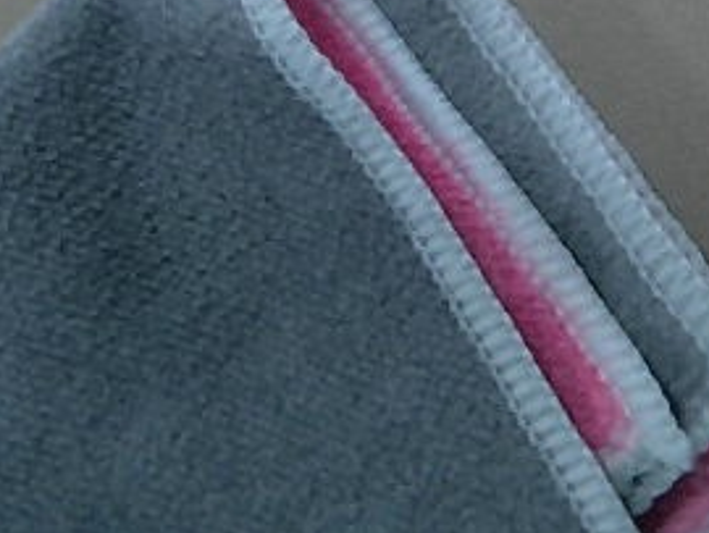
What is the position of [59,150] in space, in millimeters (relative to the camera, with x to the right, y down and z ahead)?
(-45, -18, 186)

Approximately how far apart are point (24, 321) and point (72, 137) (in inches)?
1.16

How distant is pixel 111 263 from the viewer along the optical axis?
187 mm

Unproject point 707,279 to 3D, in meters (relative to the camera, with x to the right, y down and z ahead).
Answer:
(0.048, 0.002, 0.164)

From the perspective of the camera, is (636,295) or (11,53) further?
(11,53)

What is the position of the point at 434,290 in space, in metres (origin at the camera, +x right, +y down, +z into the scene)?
(0.011, 0.003, 0.170)

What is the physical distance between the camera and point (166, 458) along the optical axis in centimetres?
18.6

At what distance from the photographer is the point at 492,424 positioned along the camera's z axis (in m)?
0.167

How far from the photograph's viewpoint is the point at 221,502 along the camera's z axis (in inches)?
7.21

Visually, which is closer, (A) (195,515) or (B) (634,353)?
(B) (634,353)

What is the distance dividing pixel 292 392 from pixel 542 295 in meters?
0.040

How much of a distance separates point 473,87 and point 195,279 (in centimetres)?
5.1

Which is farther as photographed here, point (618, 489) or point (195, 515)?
point (195, 515)

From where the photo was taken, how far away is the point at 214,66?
17.6 cm

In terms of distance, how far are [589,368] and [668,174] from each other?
3.1 cm

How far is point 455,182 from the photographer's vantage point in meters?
0.171

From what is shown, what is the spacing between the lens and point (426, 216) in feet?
0.555

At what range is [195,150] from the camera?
0.599ft

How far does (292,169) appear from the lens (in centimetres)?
17.6

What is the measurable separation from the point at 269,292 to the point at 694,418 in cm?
6.3
